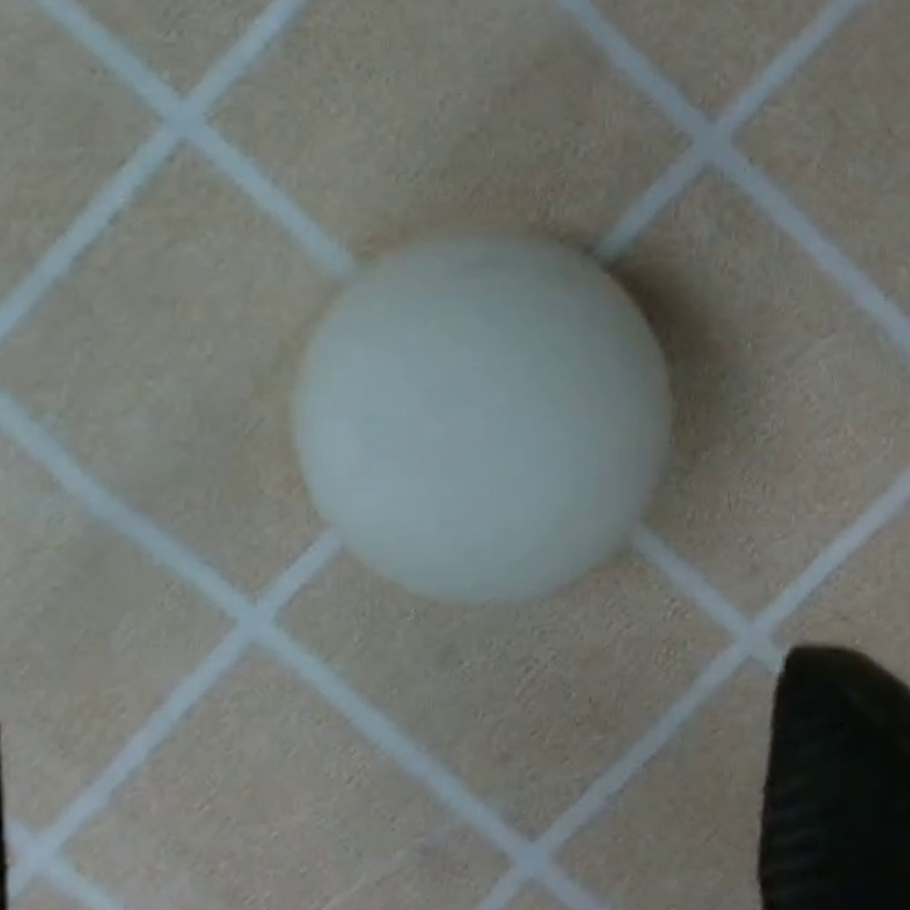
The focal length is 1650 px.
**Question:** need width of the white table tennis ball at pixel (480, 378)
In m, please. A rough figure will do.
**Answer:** 0.04 metres

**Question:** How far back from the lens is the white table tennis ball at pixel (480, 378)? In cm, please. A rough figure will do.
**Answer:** 16 centimetres

